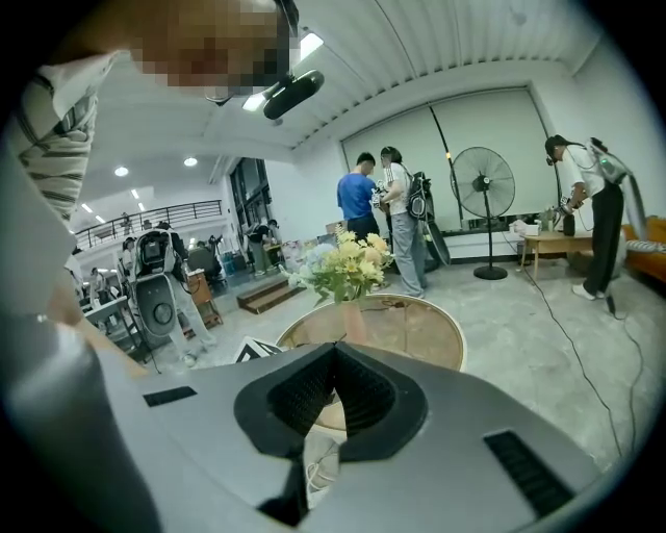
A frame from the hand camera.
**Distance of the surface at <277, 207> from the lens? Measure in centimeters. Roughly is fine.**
Roughly 389 cm.

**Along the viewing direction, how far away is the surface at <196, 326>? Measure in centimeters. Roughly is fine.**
Around 122 cm.

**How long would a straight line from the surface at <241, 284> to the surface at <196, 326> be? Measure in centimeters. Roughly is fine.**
About 124 cm, straight-line.

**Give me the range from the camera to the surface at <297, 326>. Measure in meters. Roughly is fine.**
0.60 m.

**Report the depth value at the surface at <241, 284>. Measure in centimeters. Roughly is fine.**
The camera is 241 cm from the surface at <241, 284>.

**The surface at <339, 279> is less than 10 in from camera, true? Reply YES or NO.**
NO

